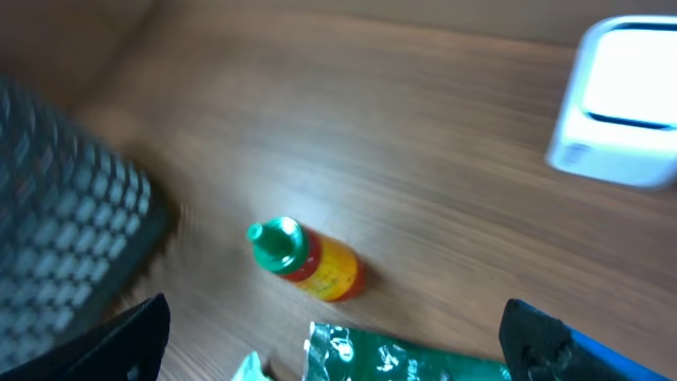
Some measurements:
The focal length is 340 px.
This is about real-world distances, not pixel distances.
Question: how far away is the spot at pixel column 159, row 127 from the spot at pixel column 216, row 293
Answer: 31.5 centimetres

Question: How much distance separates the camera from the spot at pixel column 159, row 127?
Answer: 57.2 centimetres

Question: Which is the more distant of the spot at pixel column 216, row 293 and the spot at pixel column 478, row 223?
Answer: The spot at pixel column 216, row 293

